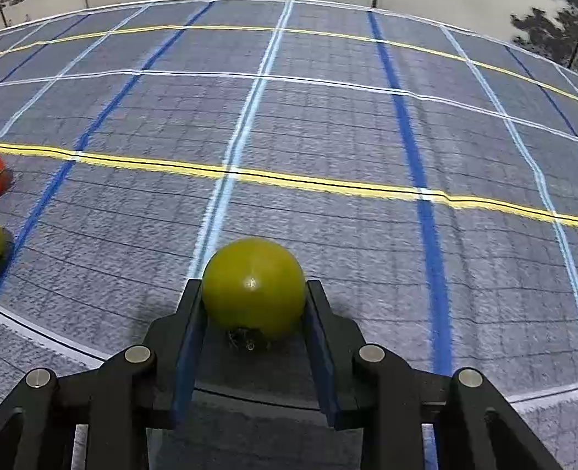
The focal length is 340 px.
Figure out the depth difference between the surface at (412, 175) and the closer surface at (380, 310)

About 4.6 cm

Of the surface at (150, 346) and the surface at (395, 142), which is a longer way from the camera?

The surface at (395, 142)

What depth would a depth sensor at the camera report for the surface at (209, 344)?

About 12.2 cm

Is the surface at (199, 468) in front of the surface at (146, 302), as seen from the camera? Answer yes or no.

Yes

So how far is the surface at (380, 310) from the surface at (146, 302)?

About 9.6 cm

